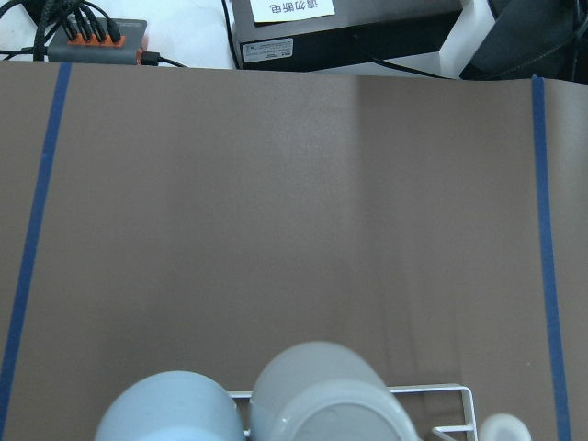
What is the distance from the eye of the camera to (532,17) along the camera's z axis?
0.46 metres

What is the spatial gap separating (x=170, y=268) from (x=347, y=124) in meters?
0.18

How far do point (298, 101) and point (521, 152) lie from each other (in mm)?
190

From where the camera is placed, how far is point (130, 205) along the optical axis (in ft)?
1.09

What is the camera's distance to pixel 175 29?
484 millimetres

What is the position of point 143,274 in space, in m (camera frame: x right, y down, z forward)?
(-0.114, 0.042, 0.320)

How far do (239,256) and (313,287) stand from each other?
0.06 metres

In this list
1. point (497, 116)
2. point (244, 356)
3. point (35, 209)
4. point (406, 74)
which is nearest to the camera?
point (244, 356)

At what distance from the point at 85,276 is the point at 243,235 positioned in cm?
12.1

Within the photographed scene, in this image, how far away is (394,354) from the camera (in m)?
0.31

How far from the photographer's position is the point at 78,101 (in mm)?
350

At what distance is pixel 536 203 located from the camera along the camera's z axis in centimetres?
34.2

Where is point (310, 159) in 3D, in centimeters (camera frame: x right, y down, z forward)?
(1.2, -4.9, 34.5)

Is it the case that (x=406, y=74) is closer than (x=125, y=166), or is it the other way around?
(x=125, y=166)

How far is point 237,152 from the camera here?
344mm

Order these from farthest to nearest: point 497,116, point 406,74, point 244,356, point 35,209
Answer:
point 406,74 → point 497,116 → point 35,209 → point 244,356

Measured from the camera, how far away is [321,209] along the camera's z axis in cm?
33.6

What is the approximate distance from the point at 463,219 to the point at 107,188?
0.28 metres

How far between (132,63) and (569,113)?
1.365 ft

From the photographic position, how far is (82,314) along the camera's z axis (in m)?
0.31

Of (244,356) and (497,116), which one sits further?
(497,116)

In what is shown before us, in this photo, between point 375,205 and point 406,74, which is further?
point 406,74

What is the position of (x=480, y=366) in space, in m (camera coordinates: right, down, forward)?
(0.136, 0.108, 0.312)
